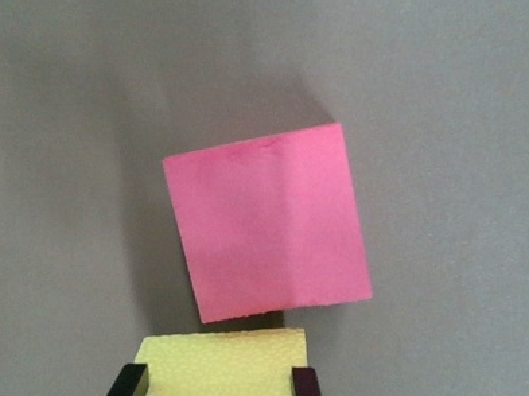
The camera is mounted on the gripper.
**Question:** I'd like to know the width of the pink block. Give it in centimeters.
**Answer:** 5.9 centimetres.

